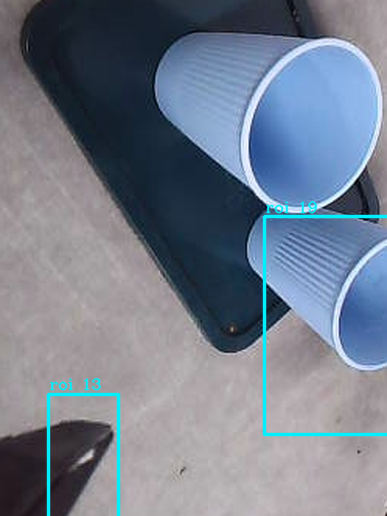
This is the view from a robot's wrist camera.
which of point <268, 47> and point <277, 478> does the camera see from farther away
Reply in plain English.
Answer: Of the pair point <268, 47> and point <277, 478>, the one farther out is point <277, 478>.
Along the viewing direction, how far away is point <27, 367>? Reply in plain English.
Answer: Point <27, 367> lies at roughly 17.0 in from the camera.
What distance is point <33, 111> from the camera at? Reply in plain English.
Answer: The distance between the lens and point <33, 111> is 14.6 in.
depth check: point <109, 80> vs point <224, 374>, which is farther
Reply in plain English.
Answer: Between point <109, 80> and point <224, 374>, the more distant from the lens is point <224, 374>.
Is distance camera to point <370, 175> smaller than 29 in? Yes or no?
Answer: Yes.
